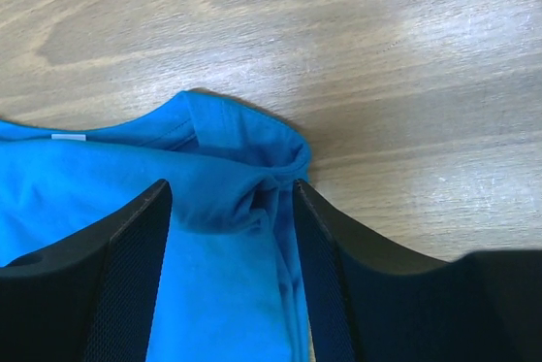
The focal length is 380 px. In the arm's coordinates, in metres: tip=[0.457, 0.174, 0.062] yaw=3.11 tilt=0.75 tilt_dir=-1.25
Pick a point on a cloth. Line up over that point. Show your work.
Cloth: pixel (15, 188)
Where the gripper would land: (244, 175)
Error right in the image ≈ -0.131 m
Error up in the image ≈ -0.016 m
Image right, in the arm's axes = (cos(yaw), sin(yaw)) = (cos(3.11), sin(3.11)) = (-1.000, 0.032)
Image up, in the arm's axes = (-sin(yaw), cos(yaw)) = (-0.032, -1.000)
Move = error right × image right + error up × image up = -0.131 × (-1.000, 0.032) + (-0.016) × (-0.032, -1.000) = (0.132, 0.012) m
Target = tip + move = (0.457, 0.174) + (0.132, 0.012) = (0.589, 0.186) m
Distance to move = √(0.132² + 0.012²) = 0.133 m
Lined up already (within 0.02 m)? 0.133 ≥ 0.02, so no
